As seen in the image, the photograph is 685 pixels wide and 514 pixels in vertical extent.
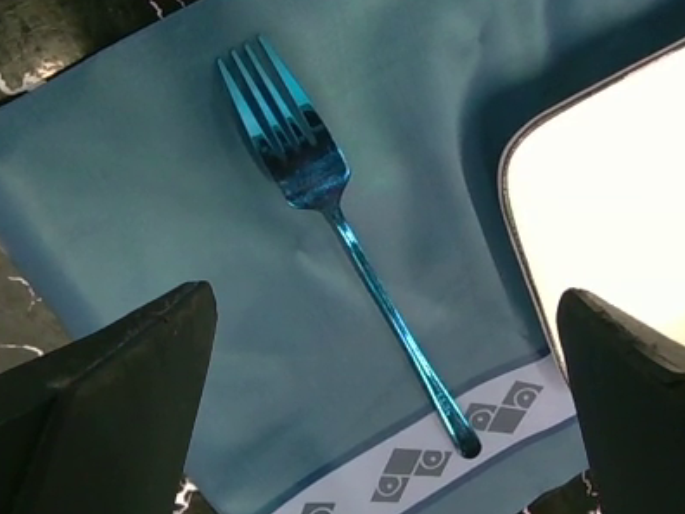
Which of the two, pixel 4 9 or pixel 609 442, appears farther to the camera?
pixel 4 9

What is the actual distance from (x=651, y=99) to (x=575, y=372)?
0.14m

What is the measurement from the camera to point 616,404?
4.42 inches

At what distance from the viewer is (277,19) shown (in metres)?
0.22

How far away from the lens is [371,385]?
289 mm

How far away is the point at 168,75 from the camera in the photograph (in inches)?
8.54

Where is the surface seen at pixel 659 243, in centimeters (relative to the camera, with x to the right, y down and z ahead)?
(12.6, -0.5, 25.9)

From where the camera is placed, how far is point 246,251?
250 mm

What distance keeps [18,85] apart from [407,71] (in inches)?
4.91

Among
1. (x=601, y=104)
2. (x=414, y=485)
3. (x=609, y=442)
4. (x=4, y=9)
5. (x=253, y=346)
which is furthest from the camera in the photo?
(x=414, y=485)

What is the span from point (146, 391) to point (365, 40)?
6.03 inches

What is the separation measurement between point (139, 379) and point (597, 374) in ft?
0.26

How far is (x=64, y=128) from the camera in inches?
8.53

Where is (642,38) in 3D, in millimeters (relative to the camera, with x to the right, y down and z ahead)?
(117, -85, 248)

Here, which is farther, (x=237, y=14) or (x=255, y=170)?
(x=255, y=170)

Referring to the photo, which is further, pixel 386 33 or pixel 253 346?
pixel 253 346

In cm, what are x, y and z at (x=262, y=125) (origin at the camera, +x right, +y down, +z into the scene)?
(-2.6, -4.3, 22.1)

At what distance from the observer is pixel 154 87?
0.713ft

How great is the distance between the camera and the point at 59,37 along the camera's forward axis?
206mm

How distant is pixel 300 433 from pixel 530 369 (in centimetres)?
10.7

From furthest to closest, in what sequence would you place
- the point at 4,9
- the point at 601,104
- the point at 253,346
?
the point at 253,346 > the point at 601,104 > the point at 4,9

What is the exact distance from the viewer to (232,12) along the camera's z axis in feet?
0.70

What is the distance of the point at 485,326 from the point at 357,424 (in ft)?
0.23
